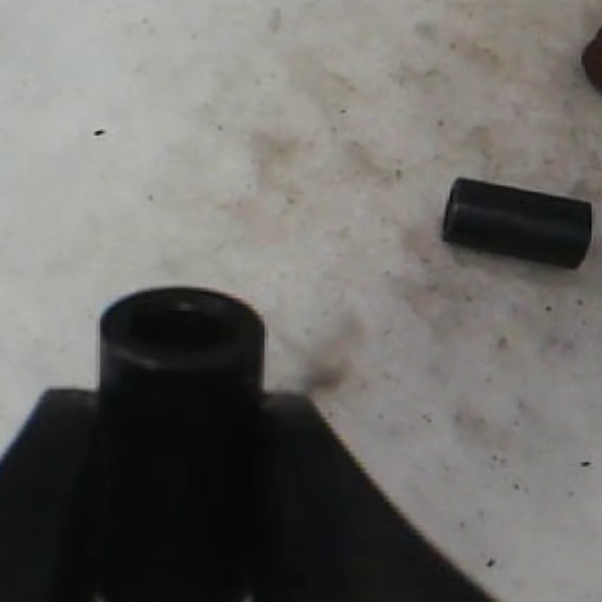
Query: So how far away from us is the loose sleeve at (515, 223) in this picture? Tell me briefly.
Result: The depth of the loose sleeve at (515, 223) is 26 centimeters.
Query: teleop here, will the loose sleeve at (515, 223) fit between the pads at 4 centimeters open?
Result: Yes
